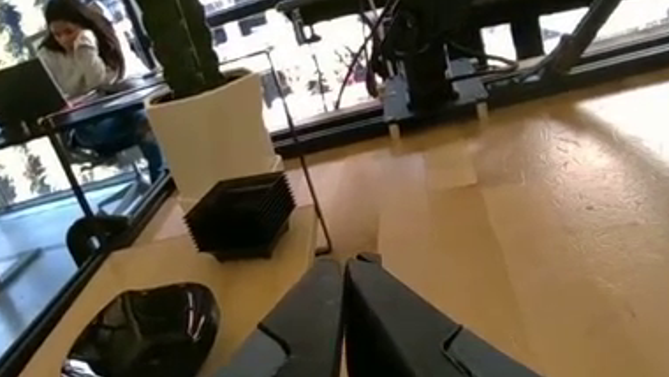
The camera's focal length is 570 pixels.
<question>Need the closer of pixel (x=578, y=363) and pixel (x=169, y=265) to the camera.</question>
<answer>Pixel (x=578, y=363)</answer>
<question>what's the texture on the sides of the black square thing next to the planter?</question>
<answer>Its sides have stacked, parallel ridges, like layered edges.</answer>
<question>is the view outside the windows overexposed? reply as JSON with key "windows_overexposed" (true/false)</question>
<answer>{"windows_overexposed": true}</answer>
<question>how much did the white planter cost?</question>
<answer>Can't tell from the photo.</answer>
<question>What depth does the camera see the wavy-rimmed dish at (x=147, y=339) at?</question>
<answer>32.9 centimetres</answer>
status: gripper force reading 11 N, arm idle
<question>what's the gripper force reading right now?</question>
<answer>11 N</answer>
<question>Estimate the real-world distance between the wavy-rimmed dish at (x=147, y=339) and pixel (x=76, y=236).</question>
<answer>37.5 centimetres</answer>
